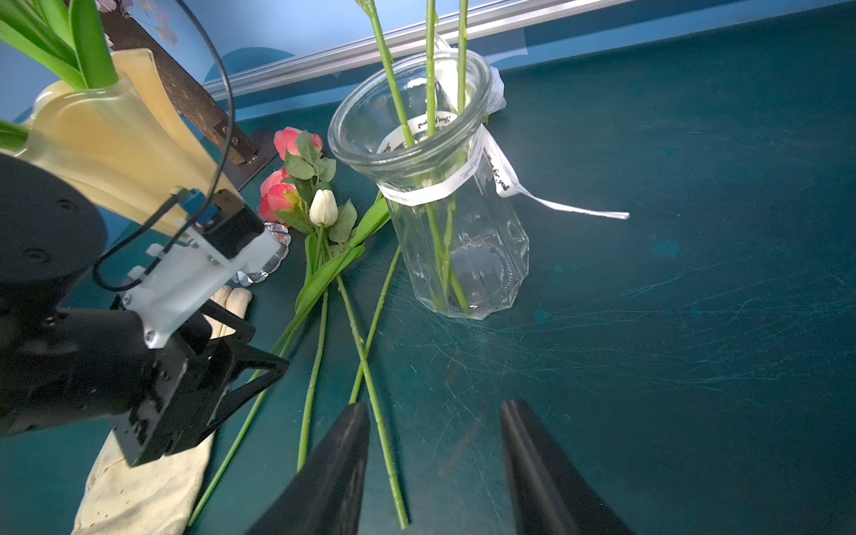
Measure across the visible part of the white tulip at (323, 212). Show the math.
True size ≈ 4.4 cm
Opposite edges: (322, 225), (326, 190)
Apparent size = sqrt((326 - 322)^2 + (225 - 190)^2) = 35 px
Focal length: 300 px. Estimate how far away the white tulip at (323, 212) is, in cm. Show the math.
Depth = focal length * true size / apparent size = 300 * 4.4 / 35 = 37.7 cm
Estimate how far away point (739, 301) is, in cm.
22.4
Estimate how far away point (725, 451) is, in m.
0.185
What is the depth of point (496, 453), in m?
0.220
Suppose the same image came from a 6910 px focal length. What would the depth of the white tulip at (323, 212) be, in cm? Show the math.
Depth = focal length * true size / apparent size = 6910 * 4.4 / 35 = 868.7 cm
